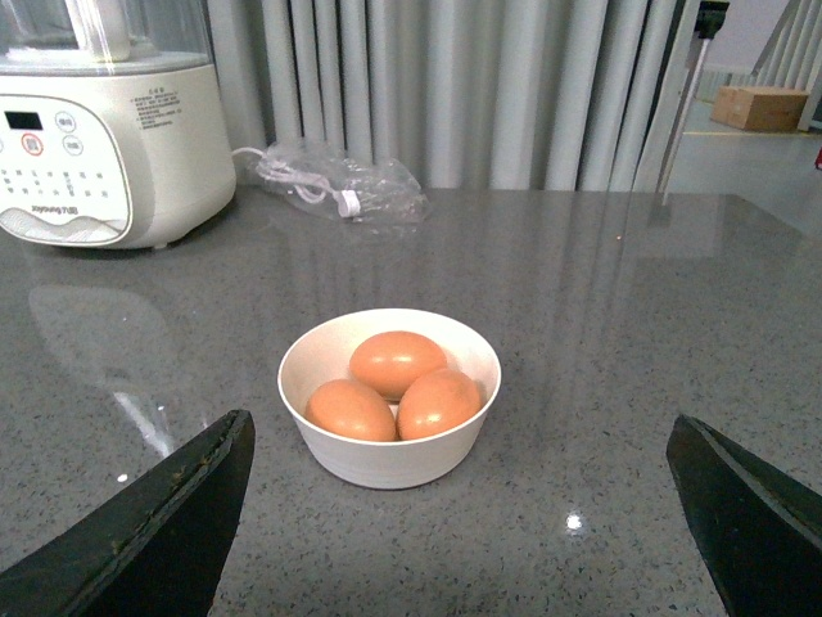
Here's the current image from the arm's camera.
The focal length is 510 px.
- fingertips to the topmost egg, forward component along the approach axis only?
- 17cm
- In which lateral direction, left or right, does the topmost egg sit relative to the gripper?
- Left
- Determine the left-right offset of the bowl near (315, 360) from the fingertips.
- 6cm to the left
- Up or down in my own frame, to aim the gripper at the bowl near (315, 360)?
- Down
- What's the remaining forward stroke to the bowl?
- 17cm
